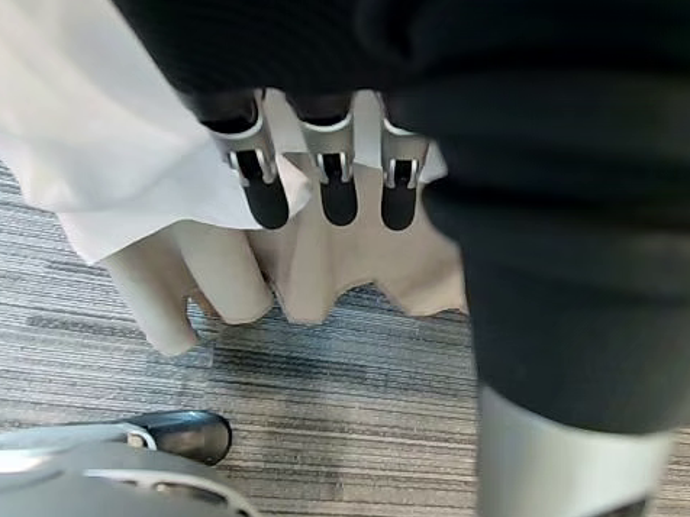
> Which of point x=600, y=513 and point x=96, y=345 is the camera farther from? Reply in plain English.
It would be point x=96, y=345.
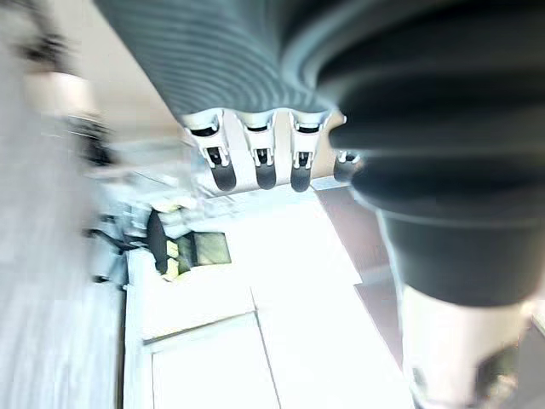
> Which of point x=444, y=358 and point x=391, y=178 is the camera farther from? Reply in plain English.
It would be point x=444, y=358.
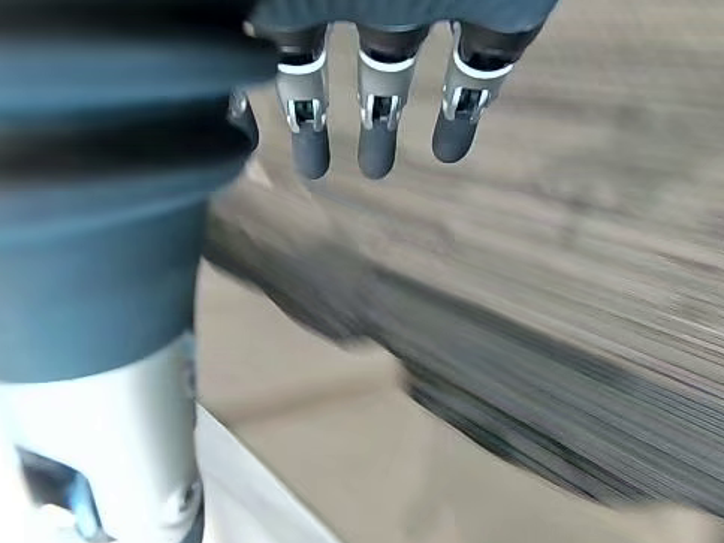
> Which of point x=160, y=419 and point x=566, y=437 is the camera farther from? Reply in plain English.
It would be point x=566, y=437.
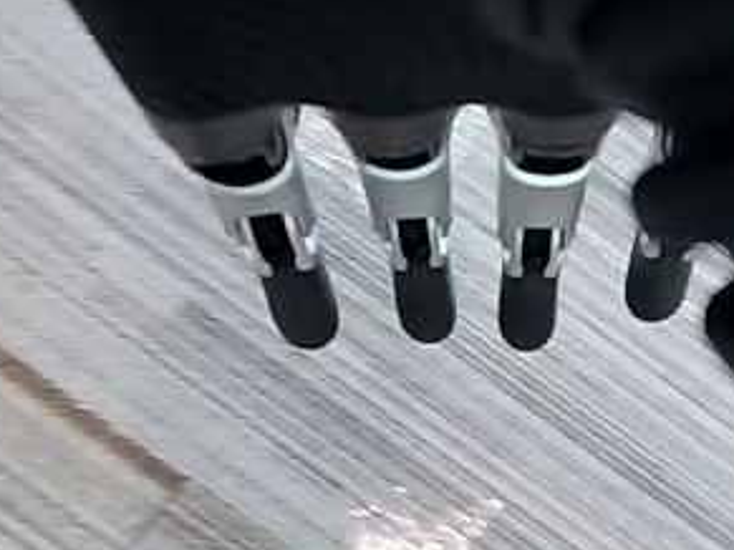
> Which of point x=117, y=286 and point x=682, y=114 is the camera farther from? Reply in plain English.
It would be point x=117, y=286.
